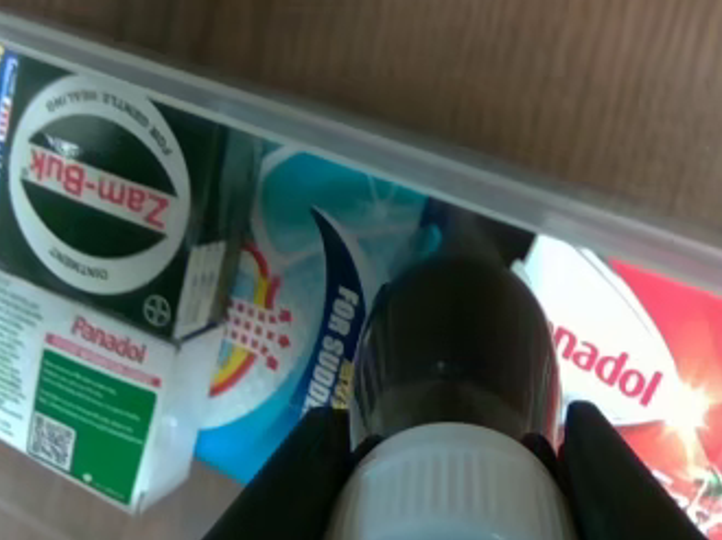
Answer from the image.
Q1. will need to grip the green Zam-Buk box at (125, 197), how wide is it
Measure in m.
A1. 0.07

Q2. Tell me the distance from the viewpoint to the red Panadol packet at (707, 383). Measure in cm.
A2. 16

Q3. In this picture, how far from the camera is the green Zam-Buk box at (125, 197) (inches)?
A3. 7

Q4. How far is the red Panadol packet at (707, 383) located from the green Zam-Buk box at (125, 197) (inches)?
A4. 6

